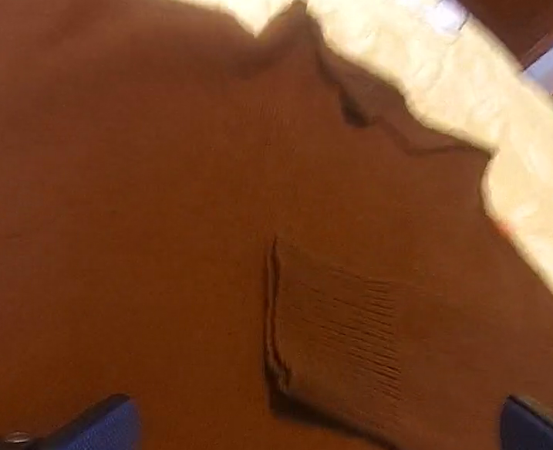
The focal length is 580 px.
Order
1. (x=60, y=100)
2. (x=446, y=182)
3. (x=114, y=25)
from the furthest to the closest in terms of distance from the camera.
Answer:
(x=446, y=182), (x=114, y=25), (x=60, y=100)

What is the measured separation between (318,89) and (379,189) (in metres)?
0.06

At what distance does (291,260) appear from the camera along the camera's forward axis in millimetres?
207

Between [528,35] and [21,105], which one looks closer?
[21,105]

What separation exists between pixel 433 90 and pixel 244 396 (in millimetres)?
284

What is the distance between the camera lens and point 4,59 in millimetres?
173

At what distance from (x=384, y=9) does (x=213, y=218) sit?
28.6cm

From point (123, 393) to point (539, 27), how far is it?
104.13 inches

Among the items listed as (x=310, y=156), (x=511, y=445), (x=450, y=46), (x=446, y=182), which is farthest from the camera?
(x=450, y=46)

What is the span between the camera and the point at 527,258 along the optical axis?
0.33 meters

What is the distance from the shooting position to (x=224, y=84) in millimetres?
239

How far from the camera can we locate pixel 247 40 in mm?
259

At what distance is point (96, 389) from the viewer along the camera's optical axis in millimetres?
141

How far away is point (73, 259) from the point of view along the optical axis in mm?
157

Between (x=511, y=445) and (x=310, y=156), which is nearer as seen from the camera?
(x=511, y=445)

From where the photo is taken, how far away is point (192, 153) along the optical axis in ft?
0.68

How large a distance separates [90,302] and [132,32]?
0.11 m

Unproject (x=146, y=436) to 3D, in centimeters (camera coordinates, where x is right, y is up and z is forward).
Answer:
(-3.5, -5.5, 14.3)

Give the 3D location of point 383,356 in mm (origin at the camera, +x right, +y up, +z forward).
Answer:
(40, -49, 211)

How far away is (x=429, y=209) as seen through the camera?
0.938ft

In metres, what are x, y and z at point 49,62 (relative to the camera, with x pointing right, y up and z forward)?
(-0.078, 0.056, 0.183)

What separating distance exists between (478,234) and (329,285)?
0.420 feet

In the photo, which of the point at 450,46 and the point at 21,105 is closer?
the point at 21,105
